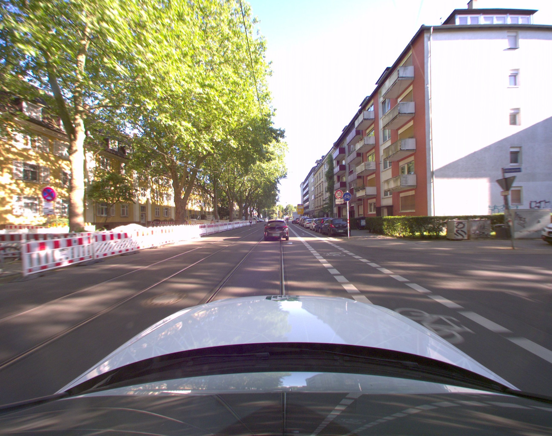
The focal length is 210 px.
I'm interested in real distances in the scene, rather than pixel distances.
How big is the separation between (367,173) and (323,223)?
9981 millimetres

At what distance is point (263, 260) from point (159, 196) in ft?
123

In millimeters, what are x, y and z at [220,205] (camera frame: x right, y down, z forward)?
(-20934, -3941, 72809)

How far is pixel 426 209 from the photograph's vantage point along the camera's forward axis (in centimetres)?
1487

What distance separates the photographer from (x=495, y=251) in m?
8.30

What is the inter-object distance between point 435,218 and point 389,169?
9.65m

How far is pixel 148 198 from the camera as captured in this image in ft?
113

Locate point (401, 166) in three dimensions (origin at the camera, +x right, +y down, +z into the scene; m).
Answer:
(10.60, -4.30, 18.04)

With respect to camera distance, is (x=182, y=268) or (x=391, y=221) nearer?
(x=182, y=268)

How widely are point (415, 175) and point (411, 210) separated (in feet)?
9.05

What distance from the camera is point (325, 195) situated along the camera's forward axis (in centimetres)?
4833

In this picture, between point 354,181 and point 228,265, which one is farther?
point 354,181

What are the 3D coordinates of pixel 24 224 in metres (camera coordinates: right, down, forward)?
(-20.46, 0.63, 16.53)

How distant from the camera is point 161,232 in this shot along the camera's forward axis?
489 inches

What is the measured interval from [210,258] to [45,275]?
4.57 m

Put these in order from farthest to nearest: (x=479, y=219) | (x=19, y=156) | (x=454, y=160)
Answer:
(x=19, y=156)
(x=454, y=160)
(x=479, y=219)

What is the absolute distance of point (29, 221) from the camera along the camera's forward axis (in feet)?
59.8

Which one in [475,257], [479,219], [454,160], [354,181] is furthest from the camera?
[354,181]

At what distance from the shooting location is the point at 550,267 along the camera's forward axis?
5932 mm

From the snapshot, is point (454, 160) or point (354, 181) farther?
point (354, 181)

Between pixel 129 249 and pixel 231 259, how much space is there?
567 cm

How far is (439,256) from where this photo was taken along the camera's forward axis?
7.53 meters

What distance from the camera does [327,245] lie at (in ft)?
35.9
